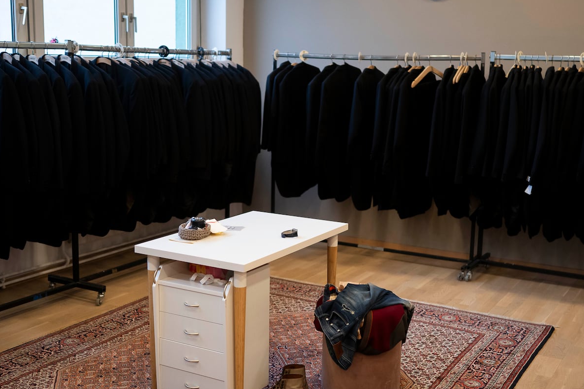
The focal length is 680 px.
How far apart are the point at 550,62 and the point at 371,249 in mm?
1976

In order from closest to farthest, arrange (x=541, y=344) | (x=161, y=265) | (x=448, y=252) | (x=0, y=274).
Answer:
(x=161, y=265)
(x=541, y=344)
(x=0, y=274)
(x=448, y=252)

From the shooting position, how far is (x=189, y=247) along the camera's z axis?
9.47 ft

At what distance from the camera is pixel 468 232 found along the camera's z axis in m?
5.39

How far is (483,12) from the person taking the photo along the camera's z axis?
202 inches

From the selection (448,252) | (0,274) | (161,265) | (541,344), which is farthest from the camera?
(448,252)

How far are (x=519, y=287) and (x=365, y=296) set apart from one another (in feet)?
7.45

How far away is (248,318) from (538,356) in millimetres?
1675

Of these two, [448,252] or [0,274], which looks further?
[448,252]

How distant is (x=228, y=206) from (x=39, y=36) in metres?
1.95

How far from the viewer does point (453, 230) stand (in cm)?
545

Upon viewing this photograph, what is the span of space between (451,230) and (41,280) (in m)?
3.12

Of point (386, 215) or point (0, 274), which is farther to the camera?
point (386, 215)

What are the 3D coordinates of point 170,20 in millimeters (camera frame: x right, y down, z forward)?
(-1053, -1505, 5848)

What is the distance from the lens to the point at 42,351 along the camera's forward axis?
3.46 metres

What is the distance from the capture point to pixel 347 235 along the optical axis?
591 cm

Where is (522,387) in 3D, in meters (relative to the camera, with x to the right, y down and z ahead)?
(1.07, 0.90, 3.18)

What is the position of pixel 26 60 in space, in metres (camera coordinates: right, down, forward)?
(-1.52, -0.77, 3.86)

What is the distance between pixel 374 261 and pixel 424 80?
4.73 ft

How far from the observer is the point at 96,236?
16.6 feet

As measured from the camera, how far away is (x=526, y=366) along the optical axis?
341 cm

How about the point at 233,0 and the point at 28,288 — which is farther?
the point at 233,0

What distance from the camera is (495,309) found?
4.27m
